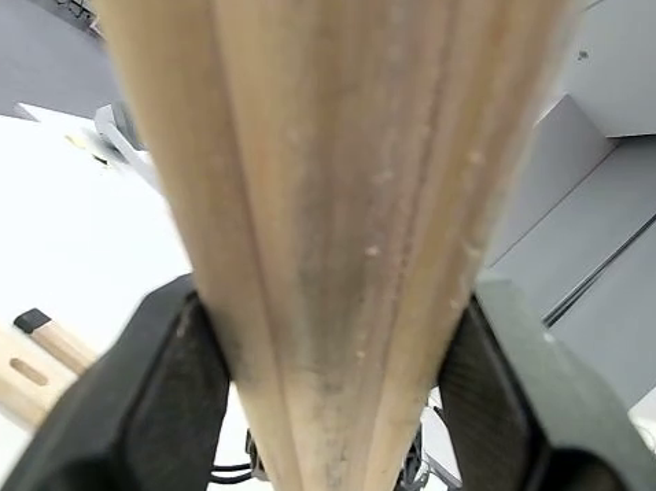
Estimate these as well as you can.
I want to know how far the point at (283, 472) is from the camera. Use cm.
Looks like 10.5 cm.
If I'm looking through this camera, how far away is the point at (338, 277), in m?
The camera is 0.062 m from the point at (338, 277).
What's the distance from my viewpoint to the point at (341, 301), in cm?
I'd say 6.4 cm.
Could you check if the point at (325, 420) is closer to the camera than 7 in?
Yes.
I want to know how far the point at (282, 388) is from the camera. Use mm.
It's roughly 79 mm from the lens.
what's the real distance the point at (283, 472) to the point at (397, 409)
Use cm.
About 4.1 cm, straight-line.
